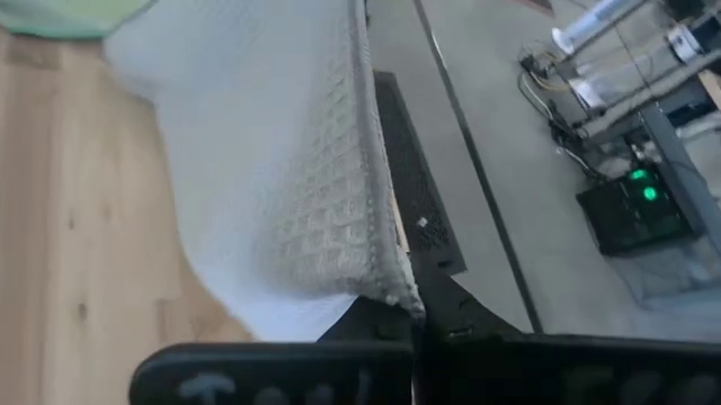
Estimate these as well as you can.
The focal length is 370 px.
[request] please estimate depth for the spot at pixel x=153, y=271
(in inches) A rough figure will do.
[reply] around 13 inches
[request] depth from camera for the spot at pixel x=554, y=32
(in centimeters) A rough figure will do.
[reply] around 339 centimeters
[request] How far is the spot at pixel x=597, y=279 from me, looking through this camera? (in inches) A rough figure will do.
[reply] around 87 inches
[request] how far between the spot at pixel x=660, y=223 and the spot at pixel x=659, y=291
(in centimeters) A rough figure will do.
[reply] around 59 centimeters
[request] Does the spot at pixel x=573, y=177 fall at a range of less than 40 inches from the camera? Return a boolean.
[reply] false
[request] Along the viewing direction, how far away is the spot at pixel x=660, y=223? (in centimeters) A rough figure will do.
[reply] around 212 centimeters
